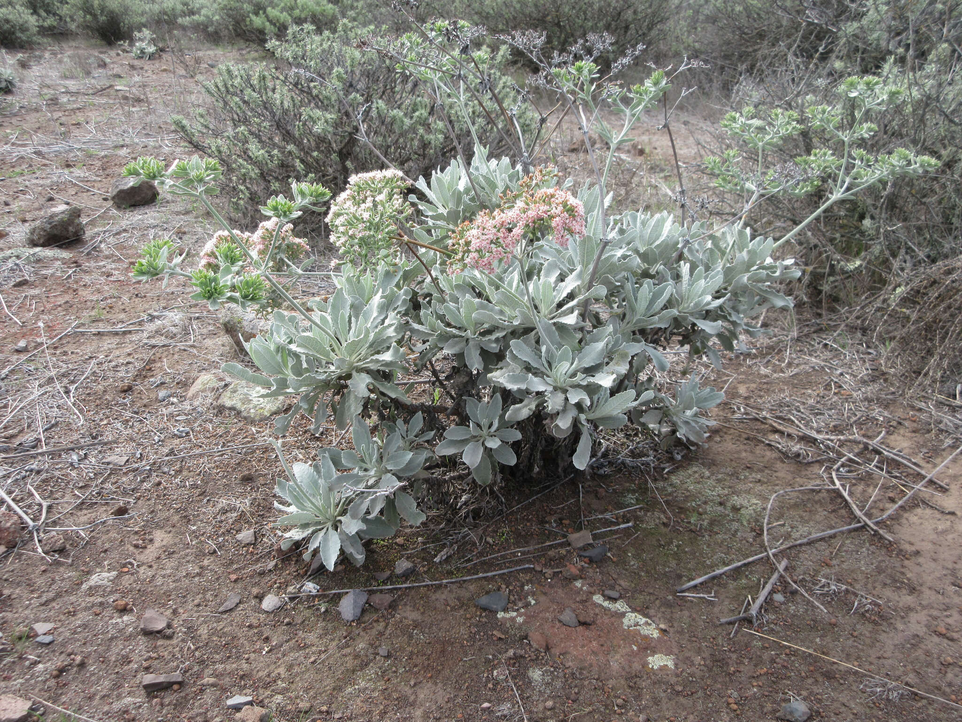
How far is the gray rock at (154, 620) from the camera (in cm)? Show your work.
Edge pixels: (140, 622), (169, 622)
Real size: about 9.7 cm
Size in pixels = 169 - 140 = 29 px
Focal length: about 620 px
Depth = focal length * real size / size in pixels = 620 * 9.7 / 29 = 207.4 cm
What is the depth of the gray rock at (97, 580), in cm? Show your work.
Edge pixels: (81, 588), (117, 573)
Real size: about 13.9 cm
Size in pixels = sqrt((117 - 81)^2 + (588 - 573)^2) = 39 px
Depth = focal length * real size / size in pixels = 620 * 13.9 / 39 = 221.0 cm
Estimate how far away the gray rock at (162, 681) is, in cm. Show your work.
Edge pixels: (141, 683), (183, 679)
Real size: about 12.6 cm
Size in pixels = sqrt((183 - 141)^2 + (683 - 679)^2) = 42 px
Depth = focal length * real size / size in pixels = 620 * 12.6 / 42 = 186.0 cm
